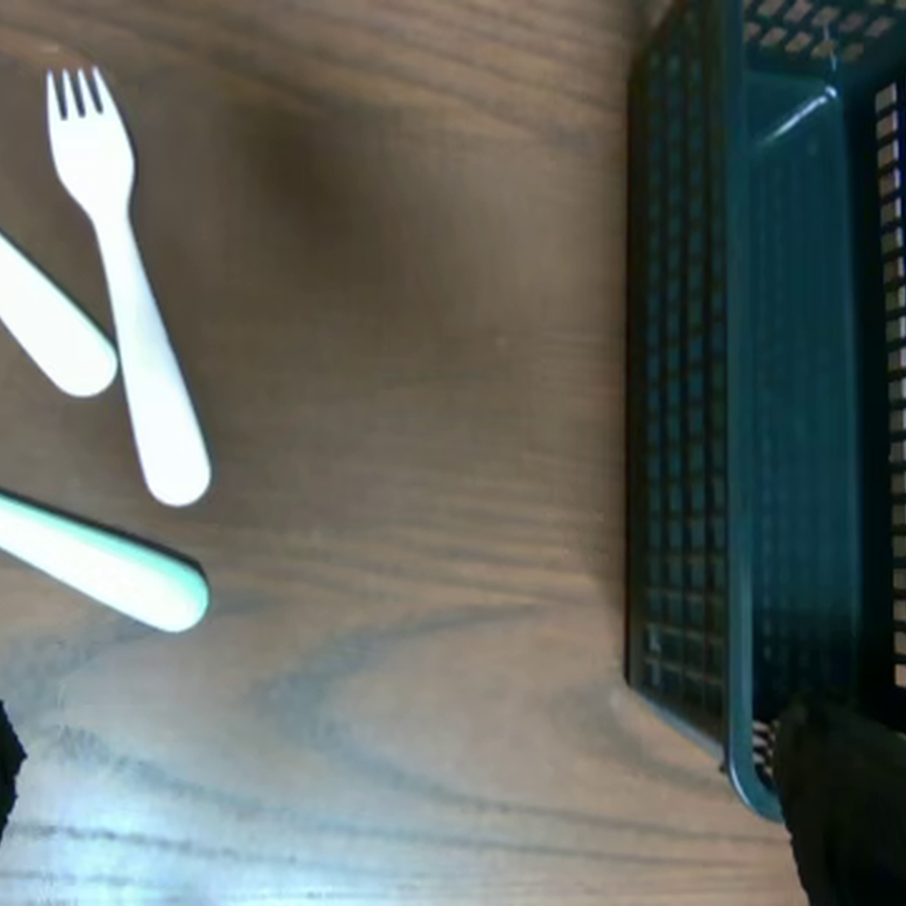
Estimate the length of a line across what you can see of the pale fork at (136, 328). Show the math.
Actual span ≈ 15.4 cm
Edges: (75, 83), (181, 505)
Span in pixels = √((181 − 75)² + (505 − 83)²) = 435 px
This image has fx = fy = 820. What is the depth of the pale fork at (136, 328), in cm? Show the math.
Distance = focal length × actual span / span in pixels = 820 × 15.4 / 435 = 29.0 cm
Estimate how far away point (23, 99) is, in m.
0.283
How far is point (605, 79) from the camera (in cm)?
33.2
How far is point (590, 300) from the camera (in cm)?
31.9
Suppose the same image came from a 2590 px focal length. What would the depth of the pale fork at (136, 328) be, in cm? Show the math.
Distance = focal length × actual span / span in pixels = 2590 × 15.4 / 435 = 91.7 cm
